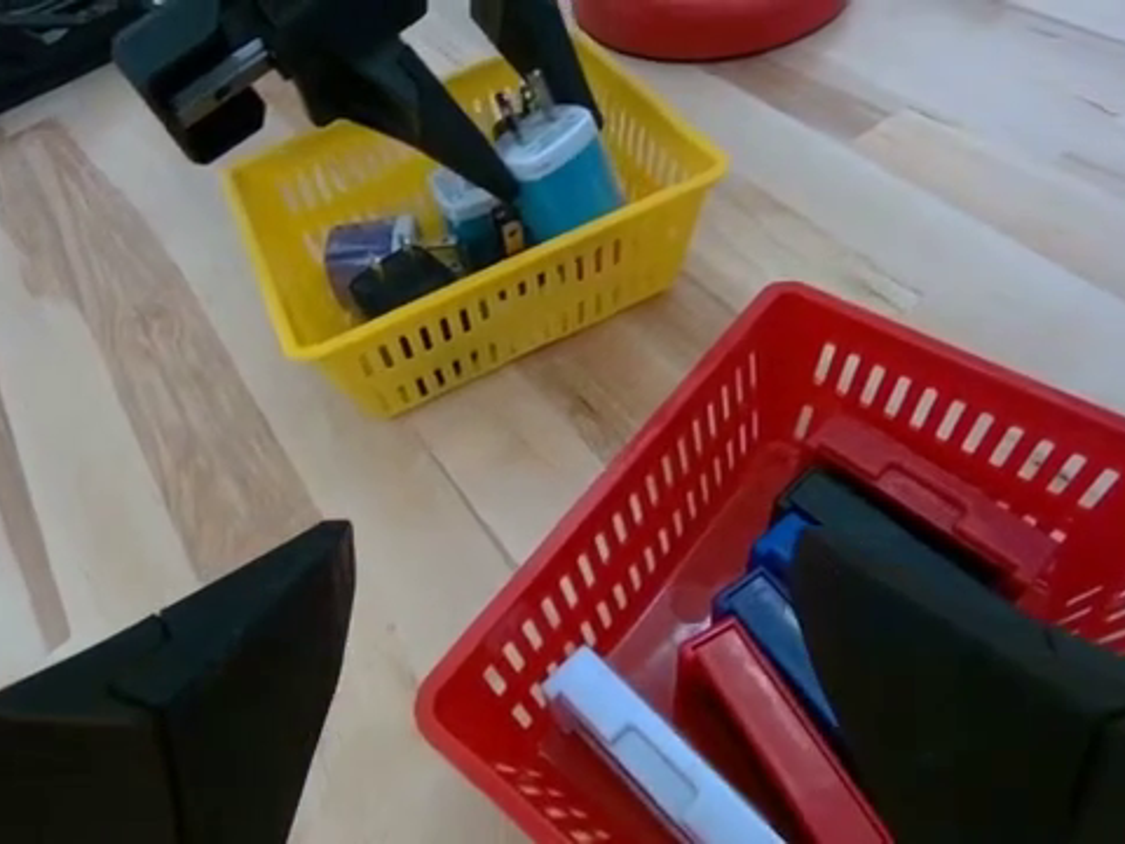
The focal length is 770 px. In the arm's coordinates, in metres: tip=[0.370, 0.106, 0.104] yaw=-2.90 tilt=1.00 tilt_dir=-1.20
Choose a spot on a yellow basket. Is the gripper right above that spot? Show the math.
Yellow basket: pixel (341, 177)
Spot straight below the gripper: (617, 711)
Error right in the picture ~ -0.093 m
Error up in the picture ~ 0.216 m
Picture right, in the arm's axes = (cos(yaw), sin(yaw)) = (cos(-2.90), sin(-2.90)) = (-0.971, -0.239)
Picture up, in the arm's axes = (-sin(yaw), cos(yaw)) = (0.239, -0.971)
Move = error right * picture right + error up * picture up = -0.093 * (-0.971, -0.239) + 0.216 * (0.239, -0.971) = (0.142, -0.188) m
Goal = tip + move = (0.370, 0.106) + (0.142, -0.188) = (0.512, -0.082) m
Length of the move = sqrt(0.142**2 + (-0.188)**2) = 0.236 m
Lined up (within 0.02 m)? 0.236 >= 0.02, so no
